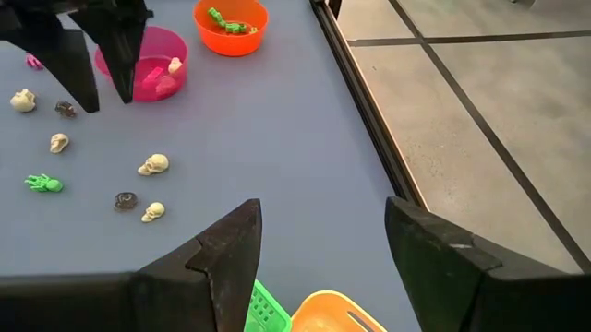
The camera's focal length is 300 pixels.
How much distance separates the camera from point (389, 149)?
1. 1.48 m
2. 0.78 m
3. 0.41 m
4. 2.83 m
3. 0.41 m
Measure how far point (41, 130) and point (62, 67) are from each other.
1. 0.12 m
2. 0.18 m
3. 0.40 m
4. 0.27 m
2. 0.18 m
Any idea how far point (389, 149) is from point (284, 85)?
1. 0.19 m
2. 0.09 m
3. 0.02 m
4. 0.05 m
1. 0.19 m
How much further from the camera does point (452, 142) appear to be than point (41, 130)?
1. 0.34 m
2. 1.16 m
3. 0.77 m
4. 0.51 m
2. 1.16 m
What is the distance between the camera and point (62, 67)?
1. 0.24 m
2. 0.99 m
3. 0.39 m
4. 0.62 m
1. 0.24 m
